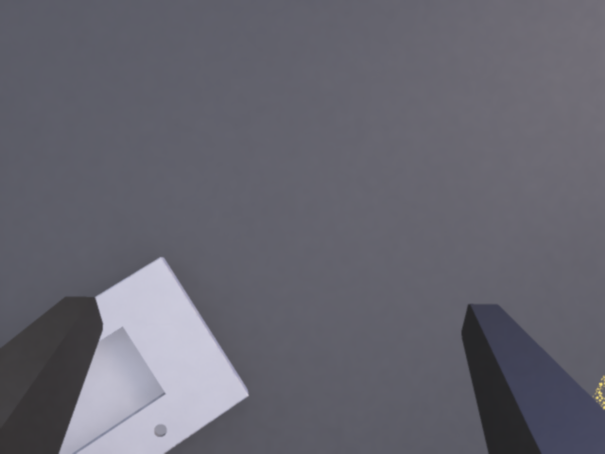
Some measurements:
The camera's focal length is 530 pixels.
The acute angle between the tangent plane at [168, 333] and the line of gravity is 90 degrees.
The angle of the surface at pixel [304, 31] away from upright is 90 degrees.
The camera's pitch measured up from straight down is 10 degrees.
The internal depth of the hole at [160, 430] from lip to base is 0.3 cm.
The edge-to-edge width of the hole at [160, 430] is 0.5 cm.
